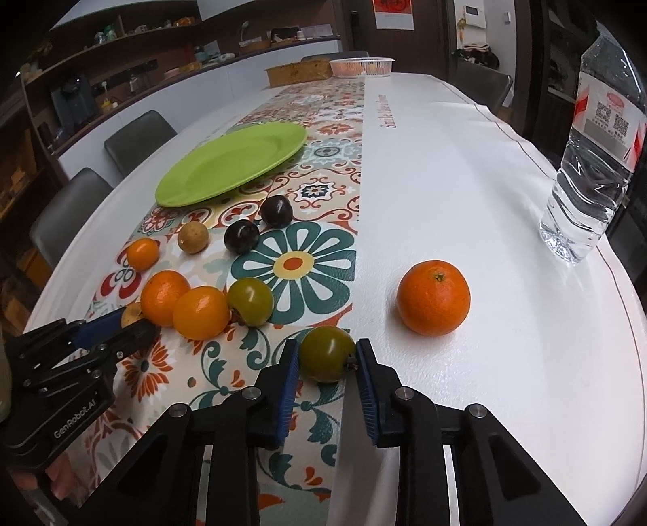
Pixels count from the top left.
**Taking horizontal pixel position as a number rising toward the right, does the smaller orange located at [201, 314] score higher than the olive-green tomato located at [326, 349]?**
no

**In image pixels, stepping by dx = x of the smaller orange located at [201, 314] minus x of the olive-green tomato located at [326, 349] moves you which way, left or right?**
left

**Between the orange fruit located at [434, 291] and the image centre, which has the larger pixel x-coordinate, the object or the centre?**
the object

